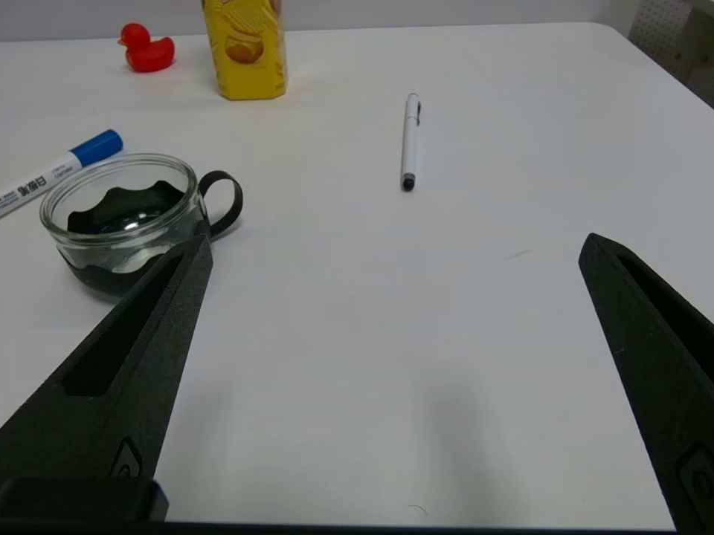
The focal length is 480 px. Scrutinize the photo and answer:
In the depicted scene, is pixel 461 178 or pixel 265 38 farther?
pixel 265 38

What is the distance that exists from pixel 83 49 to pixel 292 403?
551 mm

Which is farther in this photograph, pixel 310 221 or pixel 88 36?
pixel 88 36

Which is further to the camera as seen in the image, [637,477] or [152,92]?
[152,92]

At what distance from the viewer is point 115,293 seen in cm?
24.1

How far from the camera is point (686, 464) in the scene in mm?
77

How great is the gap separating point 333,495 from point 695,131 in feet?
1.251

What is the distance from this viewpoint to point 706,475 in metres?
0.072

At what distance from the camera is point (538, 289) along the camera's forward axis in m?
0.253

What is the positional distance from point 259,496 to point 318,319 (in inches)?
3.47

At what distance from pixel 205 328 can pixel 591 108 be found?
1.168 ft

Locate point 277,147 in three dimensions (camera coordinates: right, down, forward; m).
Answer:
(-0.061, -0.092, 0.370)

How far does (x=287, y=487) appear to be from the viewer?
180mm

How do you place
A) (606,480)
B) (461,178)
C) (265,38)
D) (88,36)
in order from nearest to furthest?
(606,480) → (461,178) → (265,38) → (88,36)

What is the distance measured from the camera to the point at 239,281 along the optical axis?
26.3cm

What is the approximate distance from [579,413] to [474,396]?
0.141ft

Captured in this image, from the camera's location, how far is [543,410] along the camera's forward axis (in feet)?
0.658

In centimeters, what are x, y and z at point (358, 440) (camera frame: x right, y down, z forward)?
(0.1, 7.0, 19.3)

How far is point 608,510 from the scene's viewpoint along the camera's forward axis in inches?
6.72

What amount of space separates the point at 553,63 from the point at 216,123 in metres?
0.330

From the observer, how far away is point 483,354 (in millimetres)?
223

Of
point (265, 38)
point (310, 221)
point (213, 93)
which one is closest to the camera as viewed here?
point (310, 221)

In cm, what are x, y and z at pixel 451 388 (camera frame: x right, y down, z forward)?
(4.1, 5.3, 21.0)
